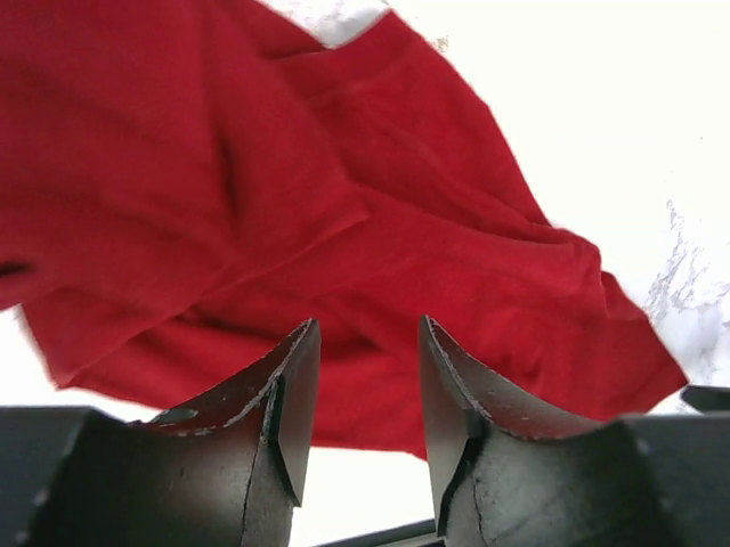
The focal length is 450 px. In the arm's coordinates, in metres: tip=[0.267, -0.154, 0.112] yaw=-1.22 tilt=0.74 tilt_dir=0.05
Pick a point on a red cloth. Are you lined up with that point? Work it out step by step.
Red cloth: at (219, 181)
Spot straight below the gripper: (327, 285)
Offset right in the image: about -0.046 m
Offset up in the image: about 0.050 m
Image right, in the arm's axes = (cos(yaw), sin(yaw)) = (cos(-1.22), sin(-1.22)) = (0.344, -0.939)
Image up, in the arm's axes = (-sin(yaw), cos(yaw)) = (0.939, 0.344)
Move = offset right * image right + offset up * image up = -0.046 * (0.344, -0.939) + 0.050 * (0.939, 0.344) = (0.031, 0.060) m
Target = tip + move = (0.267, -0.154) + (0.031, 0.060) = (0.298, -0.094) m
Distance to move = sqrt(0.031^2 + 0.060^2) = 0.068 m
Lined up (within 0.02 m)? 0.068 >= 0.02, so no
